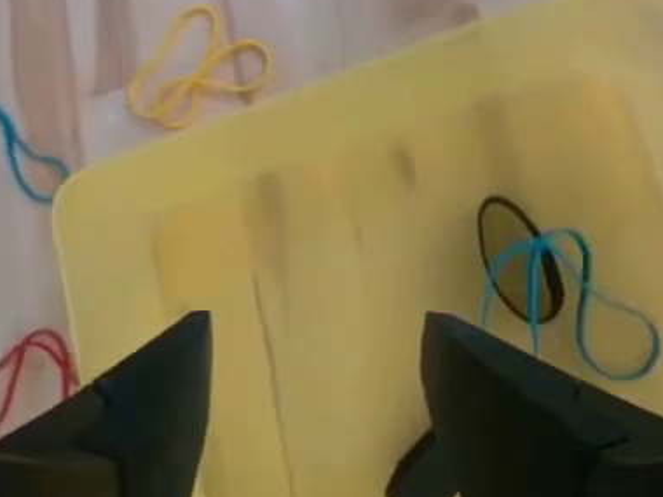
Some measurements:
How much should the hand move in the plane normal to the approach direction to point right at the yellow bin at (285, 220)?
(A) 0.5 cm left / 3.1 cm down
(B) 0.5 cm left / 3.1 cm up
(A) 0.5 cm left / 3.1 cm down
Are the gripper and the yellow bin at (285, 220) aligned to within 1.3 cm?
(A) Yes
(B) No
(B) No
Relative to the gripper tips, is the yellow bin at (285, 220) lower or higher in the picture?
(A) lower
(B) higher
(B) higher
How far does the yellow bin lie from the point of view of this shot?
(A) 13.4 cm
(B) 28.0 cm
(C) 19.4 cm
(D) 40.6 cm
(B) 28.0 cm
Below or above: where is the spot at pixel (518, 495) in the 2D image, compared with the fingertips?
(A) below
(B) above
(A) below
